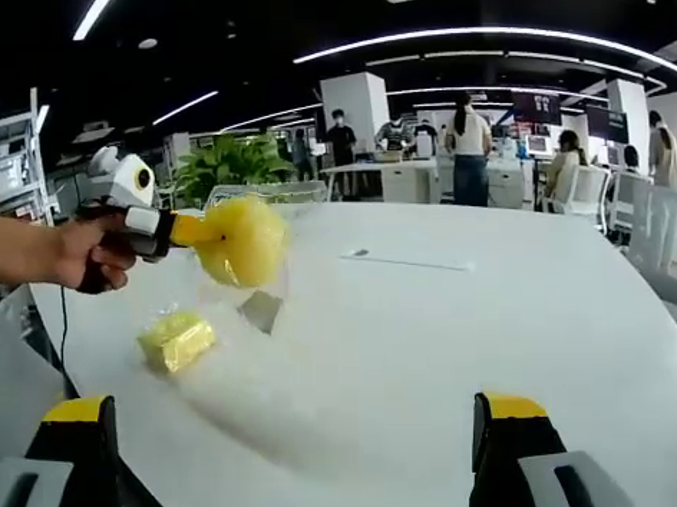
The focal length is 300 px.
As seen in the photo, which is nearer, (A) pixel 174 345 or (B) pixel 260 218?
(B) pixel 260 218

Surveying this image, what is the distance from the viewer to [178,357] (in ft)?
1.10

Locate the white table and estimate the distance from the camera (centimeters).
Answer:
(449, 344), 34.9 centimeters

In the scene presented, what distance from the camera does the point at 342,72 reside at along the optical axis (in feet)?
16.13

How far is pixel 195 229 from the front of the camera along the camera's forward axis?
0.25 metres

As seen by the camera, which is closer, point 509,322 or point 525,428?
point 525,428

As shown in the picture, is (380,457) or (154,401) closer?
(380,457)

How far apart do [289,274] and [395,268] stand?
0.21 metres

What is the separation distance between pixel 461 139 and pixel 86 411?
9.467ft

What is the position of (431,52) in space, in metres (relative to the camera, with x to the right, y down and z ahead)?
(1.713, -3.438, 4.201)

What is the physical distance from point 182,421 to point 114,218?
22.3 centimetres

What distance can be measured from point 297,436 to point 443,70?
6.65 metres

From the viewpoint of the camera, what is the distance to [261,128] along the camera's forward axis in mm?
5454

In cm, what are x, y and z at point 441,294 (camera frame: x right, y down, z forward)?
(16.9, 6.5, 47.4)

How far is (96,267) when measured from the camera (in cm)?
25.2

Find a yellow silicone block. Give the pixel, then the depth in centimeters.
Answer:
(241, 241), 24.6 centimeters

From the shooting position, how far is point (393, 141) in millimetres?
4035

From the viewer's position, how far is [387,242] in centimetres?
74.3

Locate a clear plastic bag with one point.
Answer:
(264, 278)

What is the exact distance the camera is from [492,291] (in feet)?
1.50
